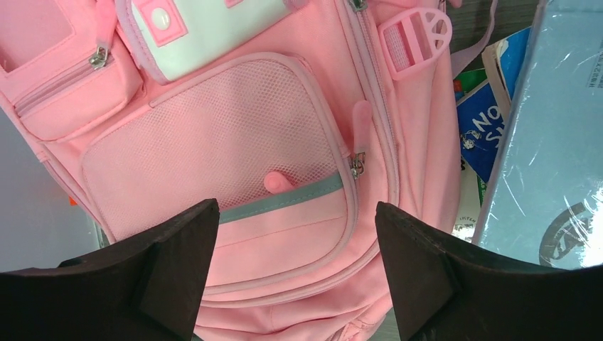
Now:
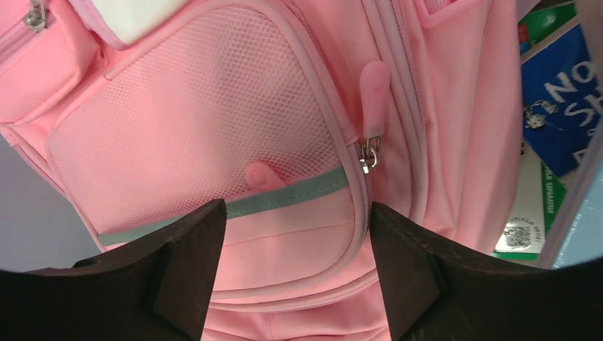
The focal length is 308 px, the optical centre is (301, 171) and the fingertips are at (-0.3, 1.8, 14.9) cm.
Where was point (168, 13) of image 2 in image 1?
[208, 60]
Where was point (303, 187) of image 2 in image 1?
[309, 190]
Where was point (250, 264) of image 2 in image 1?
[261, 256]
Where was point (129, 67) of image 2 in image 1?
[172, 98]
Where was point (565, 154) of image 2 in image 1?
[488, 167]
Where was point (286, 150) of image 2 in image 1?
[297, 162]
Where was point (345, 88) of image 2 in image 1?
[340, 119]
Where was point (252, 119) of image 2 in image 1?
[274, 139]
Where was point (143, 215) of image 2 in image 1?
[163, 219]
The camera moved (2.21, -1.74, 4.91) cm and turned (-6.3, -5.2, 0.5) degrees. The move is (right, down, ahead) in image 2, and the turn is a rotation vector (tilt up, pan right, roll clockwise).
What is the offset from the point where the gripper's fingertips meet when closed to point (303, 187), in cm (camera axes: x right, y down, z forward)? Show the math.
Same point in image 1: (309, 190)
Lens distortion: small
With the camera's turn undone = (309, 190) rotated by (6.3, 5.2, -0.5) degrees = (337, 156)
Disparity in x = 337 - 303 = 34 px
Pixels from centre = 337 - 301 = 36 px
Depth = (focal length · move right - pixels from centre · move ahead) / disparity = (308 · 2.21 - 36 · 4.91) / 34 = (680.68 - 176.76) / 34 = 503.92 / 34 = 14.8 cm
Right of the camera = (x - centre x) · depth / focal length = (303 - 301) · 14.8 / 308 = 0.1 cm
Down from the camera = (y - centre y) · depth / focal length = (187 - 171) · 14.8 / 308 = 0.8 cm
From the fingertips = (right, down, depth) - fingertips = (0.1, 0.8, 14.8) - (-0.3, 1.8, 14.9) = (0.4, -1.0, -0.1) cm
Between the fingers? maybe
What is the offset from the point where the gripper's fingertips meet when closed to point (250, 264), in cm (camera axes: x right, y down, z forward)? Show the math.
Same point in image 1: (261, 256)
Lens distortion: small
With the camera's turn undone = (261, 256) rotated by (6.3, 5.2, -0.5) degrees = (290, 220)
Disparity in y = 220 - 264 = -44 px
Pixels from centre = 220 - 171 = 49 px
Depth = (focal length · move down - pixels from centre · move ahead) / disparity = (308 · (-1.74) - 49 · 4.91) / (-44) = (-535.92 - 240.59) / (-44) = -776.51 / (-44) = 17.6 cm
Right of the camera = (x - centre x) · depth / focal length = (250 - 301) · 17.6 / 308 = -2.9 cm
Down from the camera = (y - centre y) · depth / focal length = (264 - 171) · 17.6 / 308 = 5.3 cm
From the fingertips = (right, down, depth) - fingertips = (-2.9, 5.3, 17.6) - (-0.3, 1.8, 14.9) = (-2.6, 3.5, 2.7) cm
Between the fingers? no
